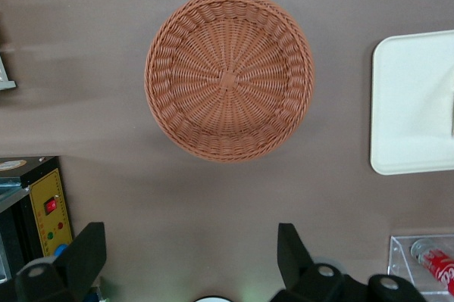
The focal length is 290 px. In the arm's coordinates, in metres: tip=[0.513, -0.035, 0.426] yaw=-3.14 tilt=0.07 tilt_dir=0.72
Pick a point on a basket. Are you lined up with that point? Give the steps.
Basket: at (229, 76)
Going straight down, the gripper lands at: (219, 114)
Gap right in the image ≈ 0.018 m
Gap up in the image ≈ 0.072 m
Image right, in the arm's axes = (cos(yaw), sin(yaw)) = (cos(-3.14), sin(-3.14)) = (-1.000, -0.002)
Image up, in the arm's axes = (-sin(yaw), cos(yaw)) = (0.002, -1.000)
Move = gap right × image right + gap up × image up = 0.018 × (-1.000, -0.002) + 0.072 × (0.002, -1.000) = (-0.018, -0.072) m
New position = tip + move = (0.513, -0.035) + (-0.018, -0.072) = (0.495, -0.107) m
Length of the move = √((-0.018)² + (-0.072)²) = 0.074 m
Lined up (within 0.02 m)? 0.074 ≥ 0.02, so no
